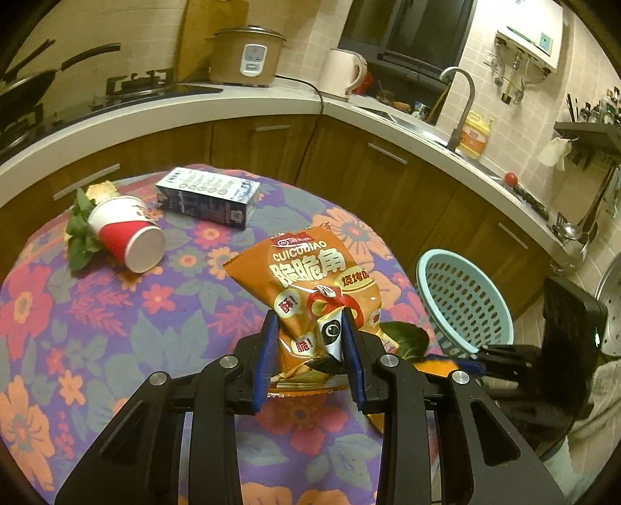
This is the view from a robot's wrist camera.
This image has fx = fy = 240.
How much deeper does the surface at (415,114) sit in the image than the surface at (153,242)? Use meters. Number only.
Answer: 0.825
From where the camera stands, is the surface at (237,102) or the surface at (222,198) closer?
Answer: surface at (222,198)
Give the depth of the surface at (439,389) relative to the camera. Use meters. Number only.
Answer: 0.066
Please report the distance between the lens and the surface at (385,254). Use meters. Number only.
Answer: 0.312
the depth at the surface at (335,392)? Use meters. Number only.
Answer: 0.172
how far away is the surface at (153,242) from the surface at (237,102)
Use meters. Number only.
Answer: 0.410
